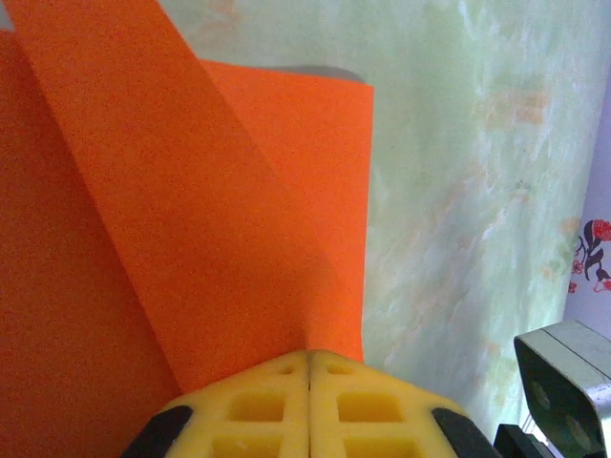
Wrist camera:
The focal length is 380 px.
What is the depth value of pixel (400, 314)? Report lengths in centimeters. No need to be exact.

14 cm

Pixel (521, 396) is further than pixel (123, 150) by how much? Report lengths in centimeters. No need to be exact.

32 cm

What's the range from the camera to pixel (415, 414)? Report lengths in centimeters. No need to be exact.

6 cm

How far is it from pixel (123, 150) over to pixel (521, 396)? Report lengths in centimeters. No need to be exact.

44 cm

